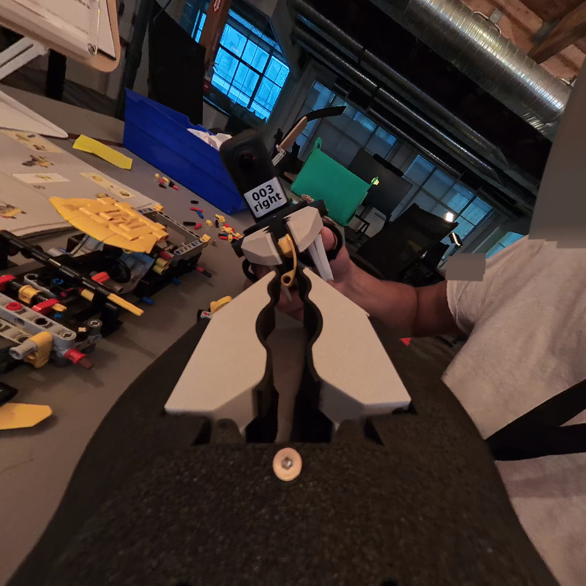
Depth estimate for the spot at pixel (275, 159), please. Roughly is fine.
approximately 159 centimetres

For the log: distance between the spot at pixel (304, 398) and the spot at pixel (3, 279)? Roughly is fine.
approximately 23 centimetres

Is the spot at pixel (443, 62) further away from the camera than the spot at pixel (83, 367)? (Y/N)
Y

